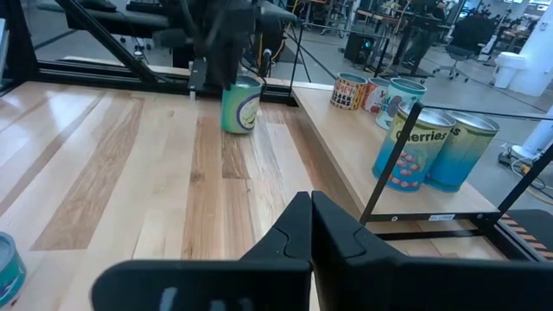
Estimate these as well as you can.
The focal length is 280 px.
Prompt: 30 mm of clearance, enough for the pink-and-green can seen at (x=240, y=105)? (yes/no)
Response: No.

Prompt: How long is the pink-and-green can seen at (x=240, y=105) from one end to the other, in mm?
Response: 106 mm.

